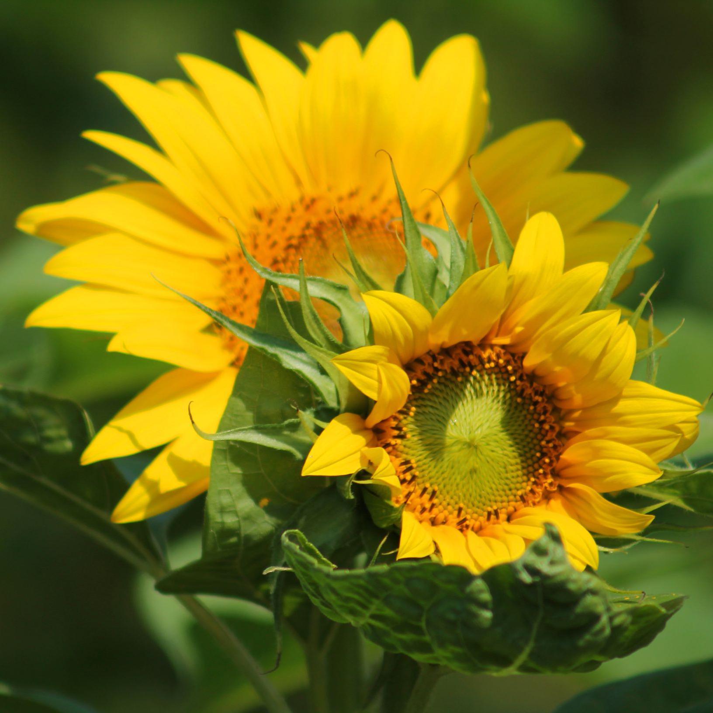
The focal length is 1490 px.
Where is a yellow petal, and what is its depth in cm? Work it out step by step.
Location: (131, 217)
Edges: (25, 210), (222, 242)
Apparent span = √((222 - 25)² + (242 - 210)²) = 200 px
Real span ≈ 6.6 cm
Distance from the camera = focal length · real span / apparent span = 1490 · 6.6 / 200 = 49.2 cm
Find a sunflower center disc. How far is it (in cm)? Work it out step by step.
Location: (471, 437)
Edges: (464, 527), (480, 346)
Apparent span = √((480 - 464)² + (527 - 346)²) = 182 px
Real span ≈ 5.2 cm
Distance from the camera = focal length · real span / apparent span = 1490 · 5.2 / 182 = 42.6 cm
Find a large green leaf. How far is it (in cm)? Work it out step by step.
Location: (485, 611)
Edges: (302, 585), (662, 628)
Apparent span = √((662 - 302)² + (628 - 585)²) = 363 px
Real span ≈ 8.9 cm
Distance from the camera = focal length · real span / apparent span = 1490 · 8.9 / 363 = 36.5 cm
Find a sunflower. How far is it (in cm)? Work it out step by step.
Location: (283, 213)
Edges: (30, 324), (561, 123)
Apparent span = √((561 - 30)² + (324 - 123)²) = 568 px
Real span ≈ 19.2 cm
Distance from the camera = focal length · real span / apparent span = 1490 · 19.2 / 568 = 50.4 cm
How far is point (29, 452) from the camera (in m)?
0.440
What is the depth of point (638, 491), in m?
0.413
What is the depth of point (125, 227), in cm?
48.7
